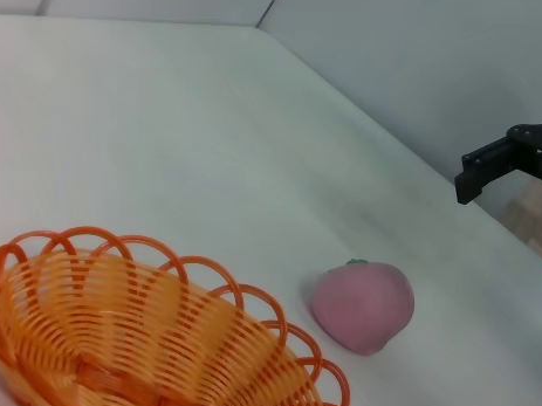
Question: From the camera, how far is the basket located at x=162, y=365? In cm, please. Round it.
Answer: 32

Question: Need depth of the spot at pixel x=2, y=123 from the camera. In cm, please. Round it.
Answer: 42

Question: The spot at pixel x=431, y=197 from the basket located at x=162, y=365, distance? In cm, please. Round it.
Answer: 50

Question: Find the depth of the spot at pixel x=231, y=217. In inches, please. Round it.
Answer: 19

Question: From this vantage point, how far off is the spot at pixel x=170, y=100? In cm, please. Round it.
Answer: 58

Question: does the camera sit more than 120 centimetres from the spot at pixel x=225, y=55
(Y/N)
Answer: N

